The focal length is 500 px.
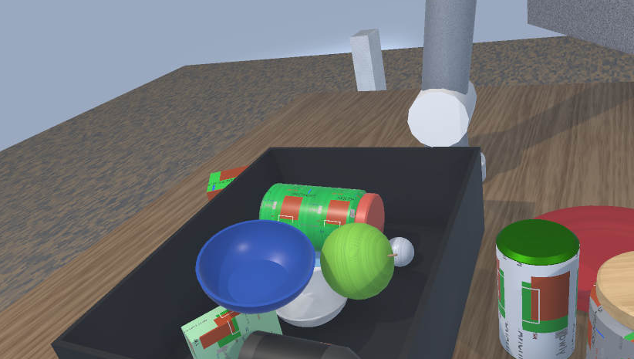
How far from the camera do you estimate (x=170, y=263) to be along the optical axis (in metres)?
0.553

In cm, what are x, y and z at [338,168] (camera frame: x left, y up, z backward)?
(-3.1, 1.5, -70.6)

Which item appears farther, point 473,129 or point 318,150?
point 473,129

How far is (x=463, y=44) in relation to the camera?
67.7 centimetres

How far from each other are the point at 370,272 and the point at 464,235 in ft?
0.366

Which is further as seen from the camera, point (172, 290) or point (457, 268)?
point (172, 290)

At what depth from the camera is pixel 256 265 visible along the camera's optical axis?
533mm

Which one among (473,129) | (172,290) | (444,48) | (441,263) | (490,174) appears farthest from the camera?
(473,129)

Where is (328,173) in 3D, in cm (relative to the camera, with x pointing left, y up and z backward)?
(-1.7, 0.9, -71.7)

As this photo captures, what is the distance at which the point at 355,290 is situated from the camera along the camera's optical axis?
50.8 cm

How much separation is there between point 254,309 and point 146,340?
152mm

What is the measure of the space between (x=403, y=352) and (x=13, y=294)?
2.472m

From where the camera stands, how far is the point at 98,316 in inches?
18.44

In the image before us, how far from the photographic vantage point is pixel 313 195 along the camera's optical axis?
61.3cm

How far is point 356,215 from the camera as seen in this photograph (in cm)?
58.1

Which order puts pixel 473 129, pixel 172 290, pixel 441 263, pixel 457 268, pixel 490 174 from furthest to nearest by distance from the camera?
pixel 473 129 → pixel 490 174 → pixel 172 290 → pixel 457 268 → pixel 441 263

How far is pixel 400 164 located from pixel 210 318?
316mm

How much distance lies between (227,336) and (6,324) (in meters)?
0.388

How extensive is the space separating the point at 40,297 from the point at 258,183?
358mm

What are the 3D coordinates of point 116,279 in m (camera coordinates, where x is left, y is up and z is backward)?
(0.291, -0.145, -0.727)

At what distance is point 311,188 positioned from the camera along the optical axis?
24.71 inches

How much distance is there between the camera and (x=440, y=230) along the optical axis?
67.6 cm
